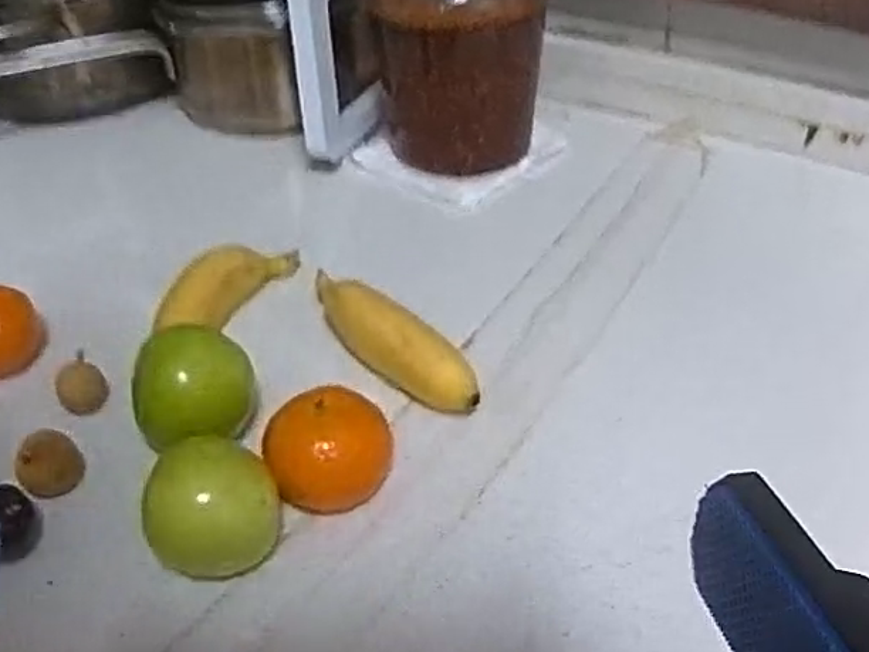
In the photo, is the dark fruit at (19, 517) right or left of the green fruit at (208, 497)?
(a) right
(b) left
b
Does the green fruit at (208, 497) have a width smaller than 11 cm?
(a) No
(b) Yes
b
